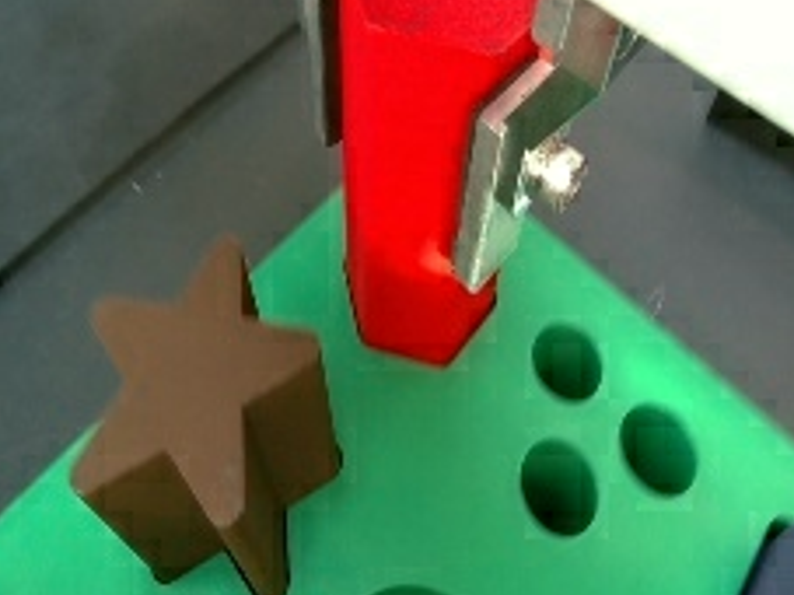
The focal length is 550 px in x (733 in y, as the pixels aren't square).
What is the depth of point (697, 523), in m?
0.150
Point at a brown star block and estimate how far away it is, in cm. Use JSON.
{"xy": [201, 418], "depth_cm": 11.4}
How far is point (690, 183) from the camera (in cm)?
27.2
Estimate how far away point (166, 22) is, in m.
0.290
